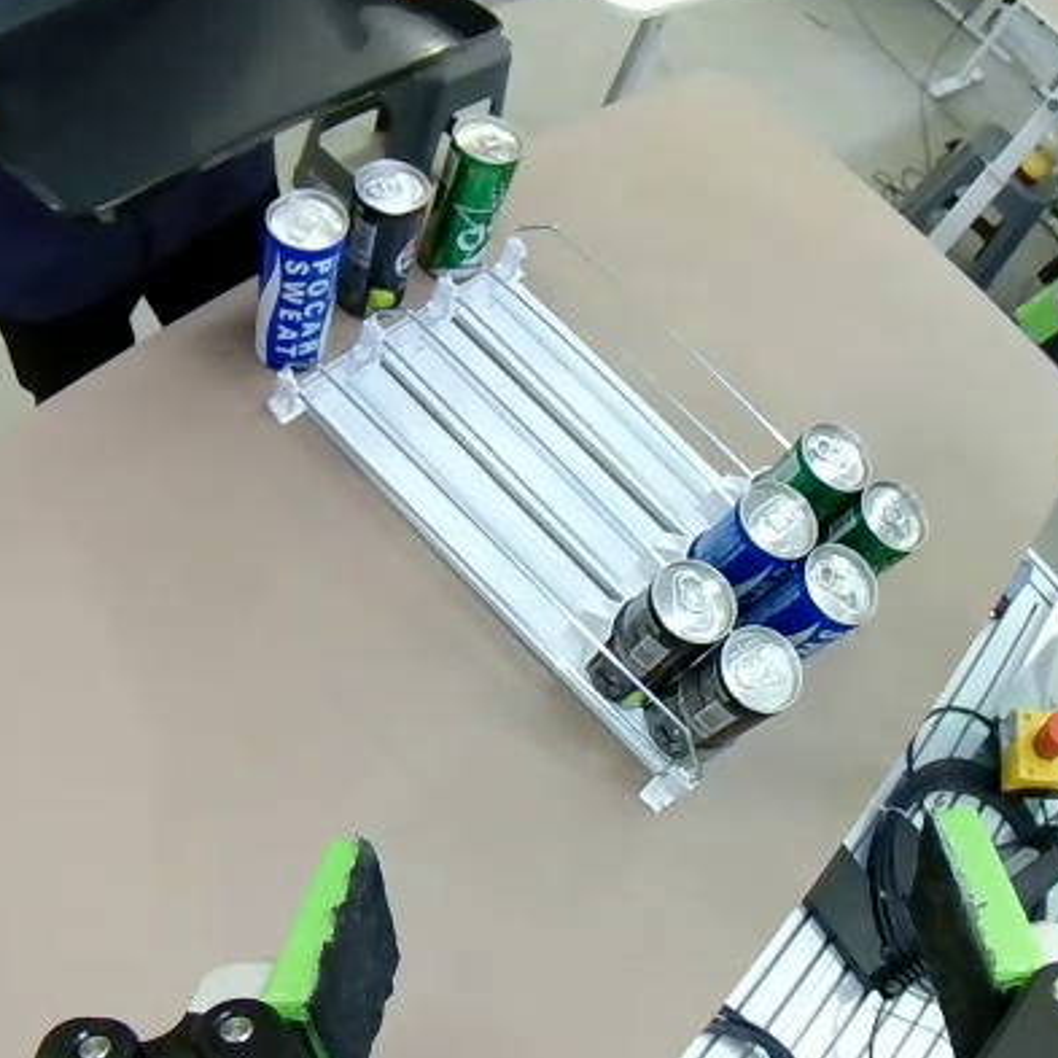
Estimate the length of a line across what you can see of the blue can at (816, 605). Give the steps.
Real size ≈ 4.6 cm
Opposite edges: (791, 577), (843, 635)
Size in the image = sqrt((843 - 791)^2 + (635 - 577)^2) = 78 px
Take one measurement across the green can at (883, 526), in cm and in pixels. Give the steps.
Real size ≈ 4.7 cm
Opposite edges: (857, 503), (911, 552)
Size in the image = sqrt((911 - 857)^2 + (552 - 503)^2) = 73 px
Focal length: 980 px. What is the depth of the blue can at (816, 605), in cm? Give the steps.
Depth = focal length * real size / size in the image = 980 * 4.6 / 78 = 57.8 cm
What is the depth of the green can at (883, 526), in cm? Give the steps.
Depth = focal length * real size / size in the image = 980 * 4.7 / 73 = 63.1 cm
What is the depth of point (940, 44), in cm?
331.0
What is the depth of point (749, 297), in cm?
85.2
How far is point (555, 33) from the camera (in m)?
2.456
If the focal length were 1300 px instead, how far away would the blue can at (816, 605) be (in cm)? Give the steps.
Depth = focal length * real size / size in the image = 1300 * 4.6 / 78 = 76.7 cm
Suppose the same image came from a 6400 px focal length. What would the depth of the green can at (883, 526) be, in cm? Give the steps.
Depth = focal length * real size / size in the image = 6400 * 4.7 / 73 = 412.1 cm
